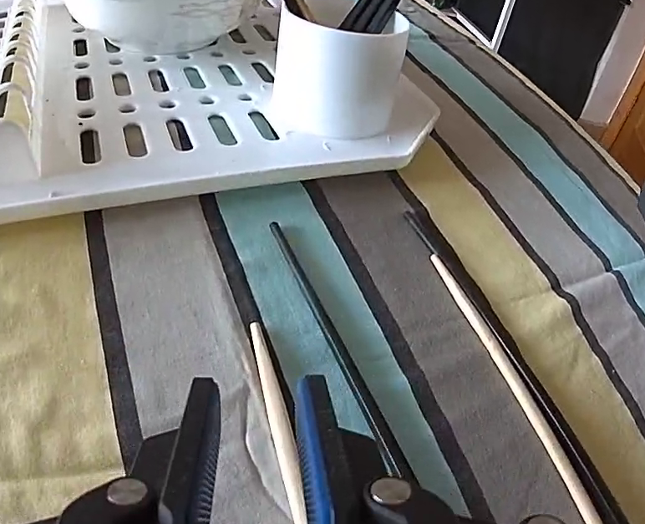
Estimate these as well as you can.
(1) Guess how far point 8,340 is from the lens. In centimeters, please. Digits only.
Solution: 15.4
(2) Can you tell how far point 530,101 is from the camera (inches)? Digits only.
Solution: 15.2
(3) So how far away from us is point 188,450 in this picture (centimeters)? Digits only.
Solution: 8.9
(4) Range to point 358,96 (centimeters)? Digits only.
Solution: 24.3
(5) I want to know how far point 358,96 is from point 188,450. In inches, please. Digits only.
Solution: 7.8
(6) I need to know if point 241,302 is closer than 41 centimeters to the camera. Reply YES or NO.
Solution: YES
